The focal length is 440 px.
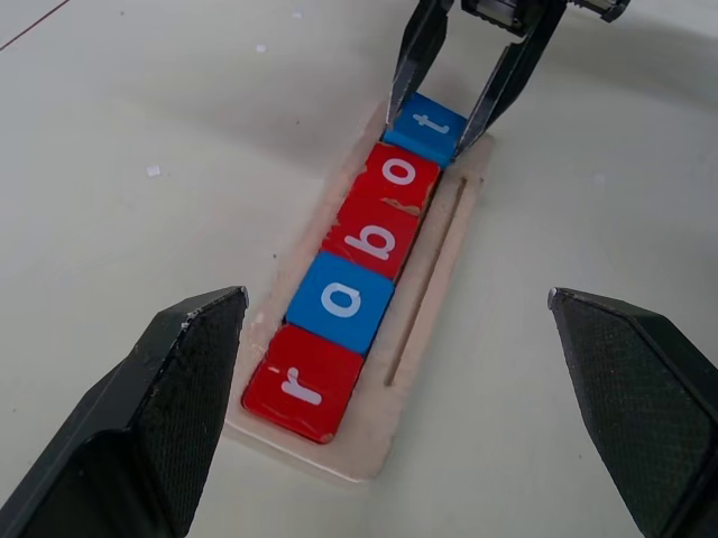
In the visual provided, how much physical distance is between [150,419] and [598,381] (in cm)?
7.8

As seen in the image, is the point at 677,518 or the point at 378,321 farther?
the point at 378,321

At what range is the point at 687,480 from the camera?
6.2cm

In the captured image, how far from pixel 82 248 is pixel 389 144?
0.130 meters

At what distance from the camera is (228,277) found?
168 millimetres

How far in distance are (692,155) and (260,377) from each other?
257 mm

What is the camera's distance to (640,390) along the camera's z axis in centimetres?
7.2

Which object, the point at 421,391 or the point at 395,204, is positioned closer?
the point at 421,391

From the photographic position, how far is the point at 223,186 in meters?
0.186

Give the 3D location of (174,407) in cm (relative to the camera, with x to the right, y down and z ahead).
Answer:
(-2.8, 2.1, 6.7)

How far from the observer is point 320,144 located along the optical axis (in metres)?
0.205

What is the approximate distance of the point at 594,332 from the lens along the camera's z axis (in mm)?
85

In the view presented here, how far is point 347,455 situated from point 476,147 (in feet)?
0.495

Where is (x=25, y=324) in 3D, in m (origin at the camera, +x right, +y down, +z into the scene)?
(-0.114, 0.018, 0.149)

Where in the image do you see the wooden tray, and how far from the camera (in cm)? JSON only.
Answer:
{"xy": [425, 294], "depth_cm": 17.3}

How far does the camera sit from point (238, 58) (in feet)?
0.720

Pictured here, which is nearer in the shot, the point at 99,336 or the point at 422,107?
the point at 99,336

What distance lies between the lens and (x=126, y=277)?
0.532 feet
